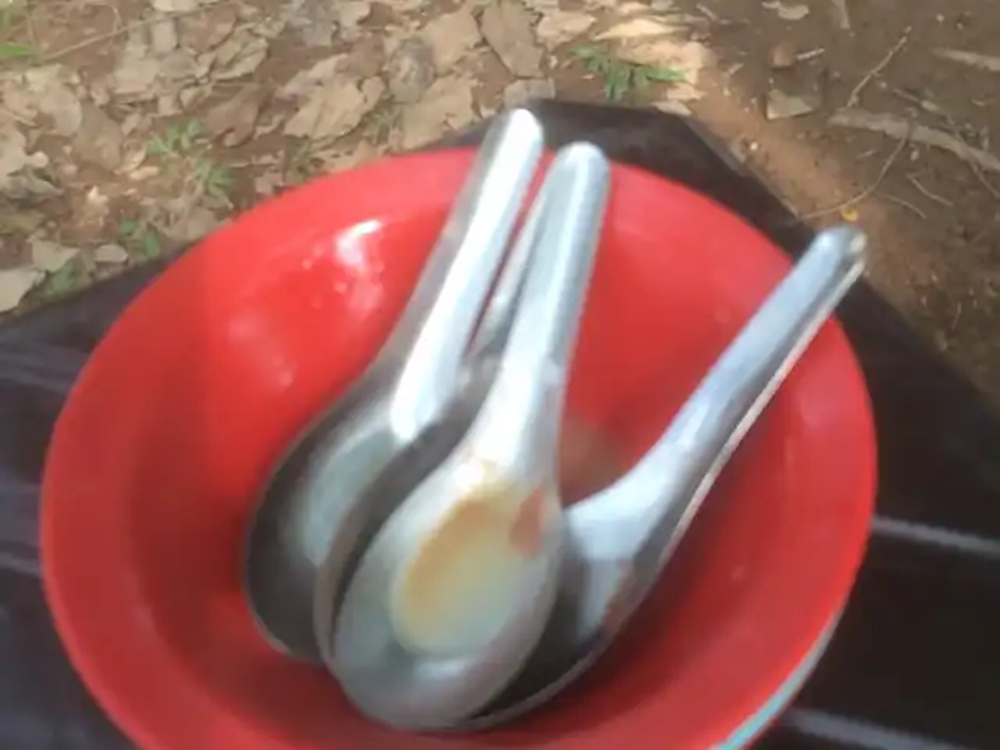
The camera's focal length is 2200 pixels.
> Is the spoon handle at column 544, row 316 out past 220 mm from the camera?
yes
> How far is the metal spoon at column 478, row 505 from me, looking through this camera? A rough figure will do.
Approximately 487 mm.
> Depth estimate for the spot at column 53, row 522, please. A rough figure will do.
The depth is 478 mm.
> How far is the spot at column 649, row 216 from where the picture was taken? A rough figure will do.
524 mm.
> I want to know how far the spot at column 674, row 388 is from the camera. A rough figure will do.
Roughly 521 mm from the viewpoint.
